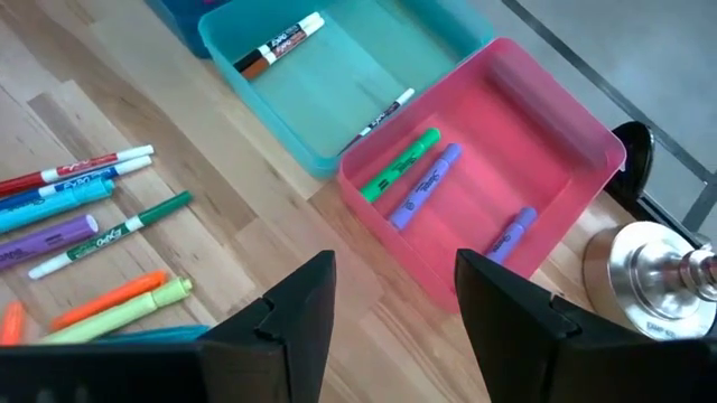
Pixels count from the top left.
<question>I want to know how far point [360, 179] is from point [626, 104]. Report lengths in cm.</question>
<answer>183.8 cm</answer>
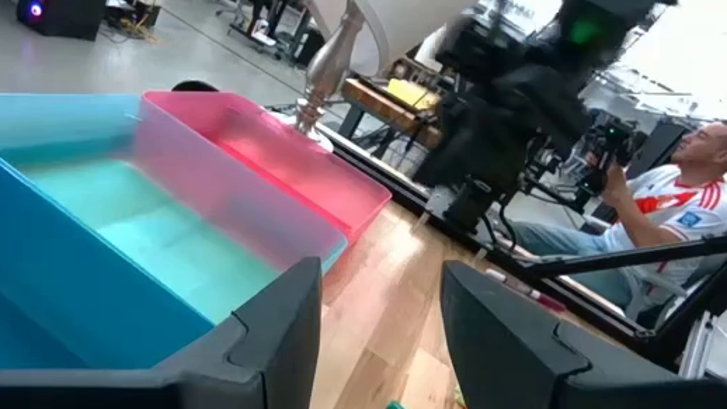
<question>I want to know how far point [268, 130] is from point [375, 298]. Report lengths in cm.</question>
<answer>27.3 cm</answer>
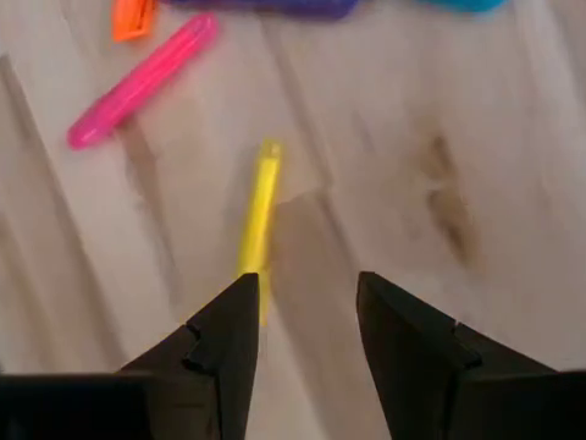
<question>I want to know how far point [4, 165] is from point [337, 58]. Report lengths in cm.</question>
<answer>18.2 cm</answer>
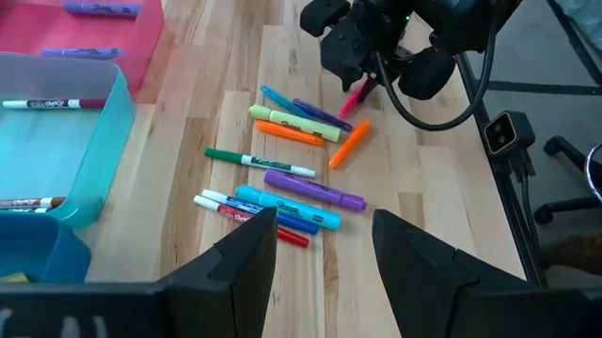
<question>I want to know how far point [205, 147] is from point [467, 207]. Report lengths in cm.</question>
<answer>33.0 cm</answer>
